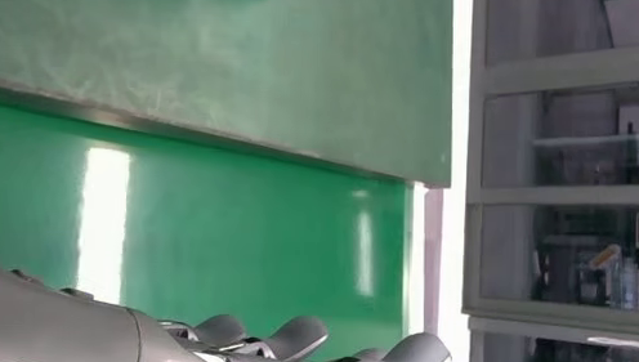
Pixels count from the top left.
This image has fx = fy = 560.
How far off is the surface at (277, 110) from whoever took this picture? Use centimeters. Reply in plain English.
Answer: The distance from the camera to the surface at (277, 110) comes out to 44.1 cm.
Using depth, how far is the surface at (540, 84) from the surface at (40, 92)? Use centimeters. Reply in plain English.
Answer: The Euclidean distance from the surface at (540, 84) to the surface at (40, 92) measures 252.2 cm.
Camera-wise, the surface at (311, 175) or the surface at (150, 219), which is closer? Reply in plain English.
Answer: When the surface at (311, 175) and the surface at (150, 219) are compared by distance to the camera, the closer is the surface at (150, 219).
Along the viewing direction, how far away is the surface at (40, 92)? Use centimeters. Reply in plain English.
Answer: From the viewpoint of this photo, the surface at (40, 92) is 27.7 cm away.
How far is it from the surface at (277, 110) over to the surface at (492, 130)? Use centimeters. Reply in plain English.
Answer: The straight-line distance between the surface at (277, 110) and the surface at (492, 130) is 234.4 cm.
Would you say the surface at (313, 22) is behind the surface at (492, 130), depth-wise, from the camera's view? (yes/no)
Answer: no
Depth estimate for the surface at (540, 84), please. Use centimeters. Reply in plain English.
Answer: The estimated depth of the surface at (540, 84) from the camera is 250.9 cm.
